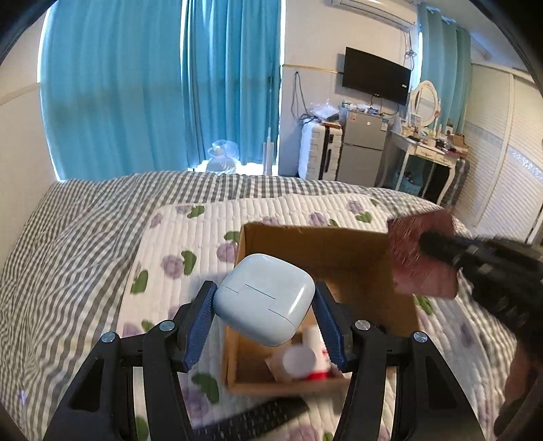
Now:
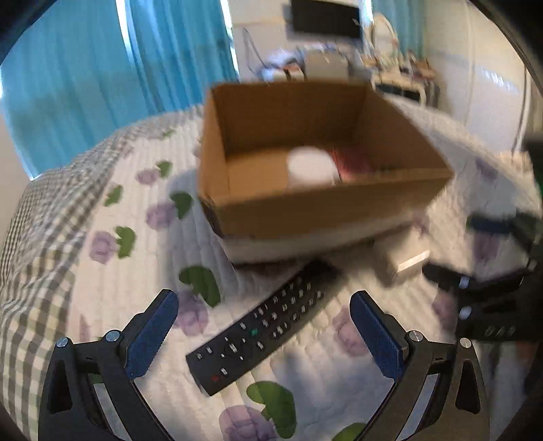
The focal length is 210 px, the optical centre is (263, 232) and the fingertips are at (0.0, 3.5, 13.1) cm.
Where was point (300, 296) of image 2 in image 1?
[273, 415]
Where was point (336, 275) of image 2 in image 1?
[302, 404]
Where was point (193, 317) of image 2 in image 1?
[197, 407]
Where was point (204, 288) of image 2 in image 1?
[208, 390]
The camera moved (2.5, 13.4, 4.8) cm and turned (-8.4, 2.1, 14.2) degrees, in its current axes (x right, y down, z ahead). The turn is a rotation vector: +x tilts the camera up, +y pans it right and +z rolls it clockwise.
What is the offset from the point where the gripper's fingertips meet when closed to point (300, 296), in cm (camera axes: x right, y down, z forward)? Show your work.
Match in image 1: (273, 415)
Lens distortion: too large to triangulate
Depth ≈ 16.9 cm
Right of the camera ≈ 3.1 cm
Down from the camera ≈ 5.4 cm
From the fingertips = (right, down, depth) - fingertips = (3.1, 5.4, 16.9) - (0.0, 3.5, 13.1) = (3.1, 1.9, 3.8) cm
Would the fingertips close on that exact spot? no
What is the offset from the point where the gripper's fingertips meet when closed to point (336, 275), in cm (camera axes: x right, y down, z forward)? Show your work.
Match in image 1: (302, 404)
Lens distortion: too large to triangulate
Depth ≈ 18.0 cm
Right of the camera ≈ 6.7 cm
Down from the camera ≈ 3.9 cm
From the fingertips = (right, down, depth) - fingertips = (6.7, 3.9, 18.0) - (0.0, 3.5, 13.1) = (6.7, 0.4, 4.9) cm
Would the fingertips close on that exact spot? no
